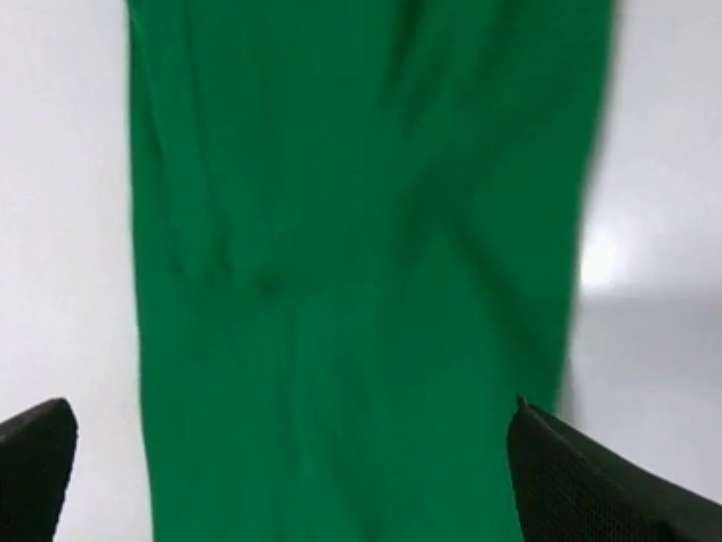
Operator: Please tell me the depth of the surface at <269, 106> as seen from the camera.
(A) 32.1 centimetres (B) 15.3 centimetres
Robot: A
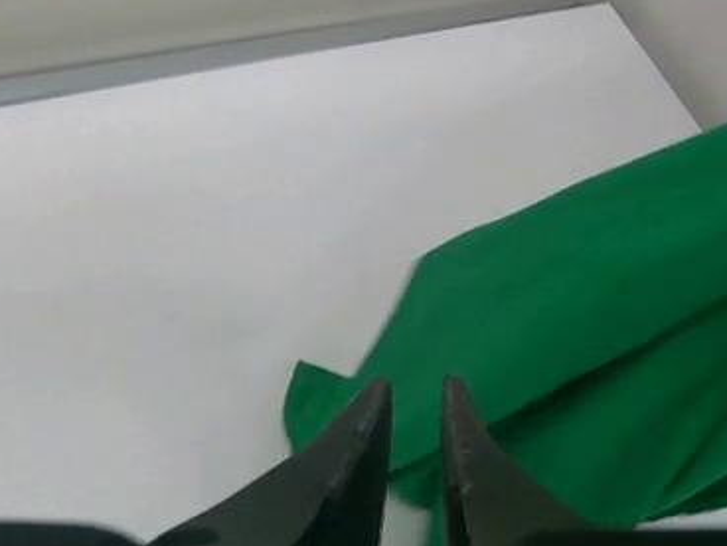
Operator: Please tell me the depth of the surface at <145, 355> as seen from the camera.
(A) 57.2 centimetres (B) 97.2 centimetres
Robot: A
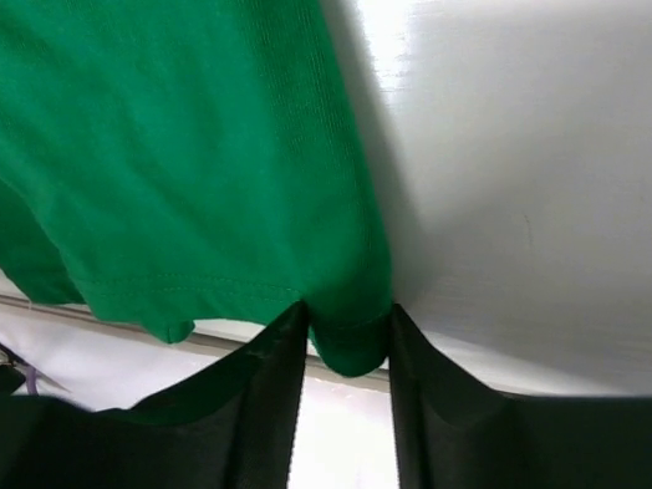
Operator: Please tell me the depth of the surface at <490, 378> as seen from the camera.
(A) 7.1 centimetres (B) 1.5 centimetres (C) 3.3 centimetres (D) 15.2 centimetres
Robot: D
